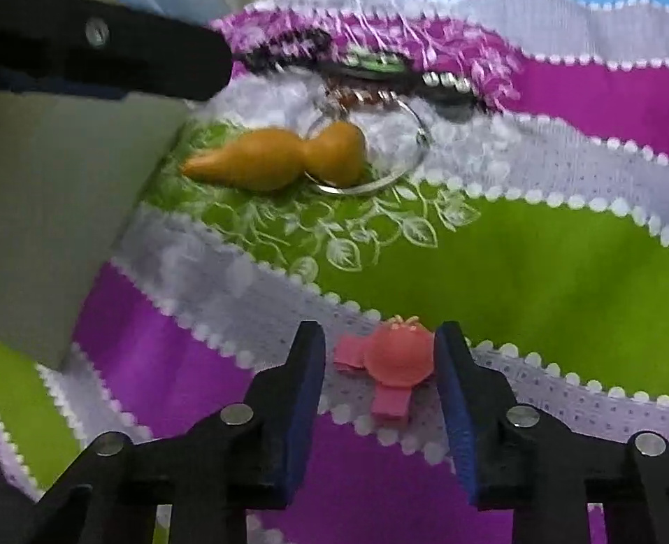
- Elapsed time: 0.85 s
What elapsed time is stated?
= The stated elapsed time is 0.85 s.
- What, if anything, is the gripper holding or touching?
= A small pinkish-red object, apparently between its fingers
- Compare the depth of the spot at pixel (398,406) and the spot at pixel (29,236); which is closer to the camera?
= spot at pixel (398,406)
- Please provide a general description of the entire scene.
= A black gripper is positioned above a fabric with purple, green and pale grey bands, decorated with white dots and leaf patterns. A small pinkish-red object lies between the gripper's two fingers, while an orange-brown object with a rounded end and a tapered end lies farther back near a metallic ring and some dark, beaded items. A plain greyish surface and another dark piece of equipment are visible at the left.
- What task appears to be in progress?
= The gripper appears to be picking up or placing a small pinkish-red object on the patterned fabric.
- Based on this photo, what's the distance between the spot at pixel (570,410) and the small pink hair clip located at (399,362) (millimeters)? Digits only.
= 58
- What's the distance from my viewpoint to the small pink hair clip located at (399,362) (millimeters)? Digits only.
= 133
